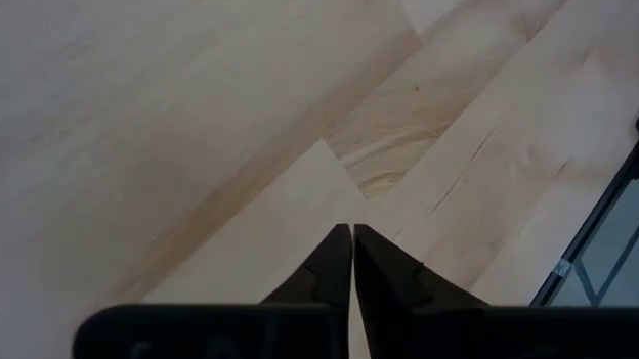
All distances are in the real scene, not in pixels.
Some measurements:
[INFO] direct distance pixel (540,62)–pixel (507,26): 40 millimeters.
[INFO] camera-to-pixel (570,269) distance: 259 millimeters.
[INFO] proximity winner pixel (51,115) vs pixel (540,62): Pixel (51,115).
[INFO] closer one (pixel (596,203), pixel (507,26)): Pixel (507,26).
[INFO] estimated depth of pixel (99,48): 119 millimeters.
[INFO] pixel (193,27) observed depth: 132 millimeters.
